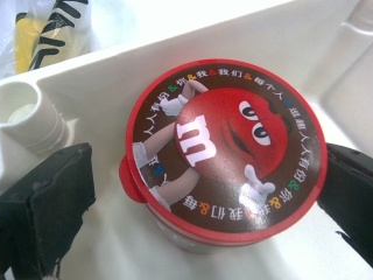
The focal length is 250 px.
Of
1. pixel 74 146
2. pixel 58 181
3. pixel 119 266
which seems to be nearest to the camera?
pixel 58 181

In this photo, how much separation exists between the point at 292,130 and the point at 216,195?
33 mm

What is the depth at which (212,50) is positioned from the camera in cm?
10.7

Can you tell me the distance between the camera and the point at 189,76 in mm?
90

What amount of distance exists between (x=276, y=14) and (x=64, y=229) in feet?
0.371

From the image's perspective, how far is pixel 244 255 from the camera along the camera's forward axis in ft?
0.436

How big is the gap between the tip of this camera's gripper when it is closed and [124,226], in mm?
61

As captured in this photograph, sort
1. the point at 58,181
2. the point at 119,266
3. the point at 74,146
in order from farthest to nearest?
the point at 119,266 → the point at 74,146 → the point at 58,181

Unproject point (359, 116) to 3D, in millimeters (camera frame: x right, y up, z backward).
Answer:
(109, 15, -161)

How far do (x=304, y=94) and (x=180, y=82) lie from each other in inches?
4.92

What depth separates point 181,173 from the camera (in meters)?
0.073

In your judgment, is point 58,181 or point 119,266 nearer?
point 58,181

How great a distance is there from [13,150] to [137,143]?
0.122ft

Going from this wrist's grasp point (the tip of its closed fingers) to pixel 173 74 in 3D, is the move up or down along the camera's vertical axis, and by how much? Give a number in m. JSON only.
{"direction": "up", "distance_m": 0.029}

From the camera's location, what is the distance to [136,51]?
0.090 meters

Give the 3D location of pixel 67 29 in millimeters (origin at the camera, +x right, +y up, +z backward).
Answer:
(-66, 61, -138)

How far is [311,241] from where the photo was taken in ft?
0.453

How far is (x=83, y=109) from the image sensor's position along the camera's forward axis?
0.099 metres

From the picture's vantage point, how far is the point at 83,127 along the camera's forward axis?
0.106m

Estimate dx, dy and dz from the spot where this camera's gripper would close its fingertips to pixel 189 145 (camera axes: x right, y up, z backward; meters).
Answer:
(-0.006, 0.005, 0.036)

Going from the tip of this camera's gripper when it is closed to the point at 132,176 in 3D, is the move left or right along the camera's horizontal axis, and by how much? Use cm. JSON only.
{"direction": "left", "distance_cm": 2.3}

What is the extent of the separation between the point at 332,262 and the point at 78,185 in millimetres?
134

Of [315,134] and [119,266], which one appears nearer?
[315,134]

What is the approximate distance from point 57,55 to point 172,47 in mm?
68

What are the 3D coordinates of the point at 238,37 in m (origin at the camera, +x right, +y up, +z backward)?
(0.022, 0.044, -0.107)

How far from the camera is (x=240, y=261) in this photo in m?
0.131
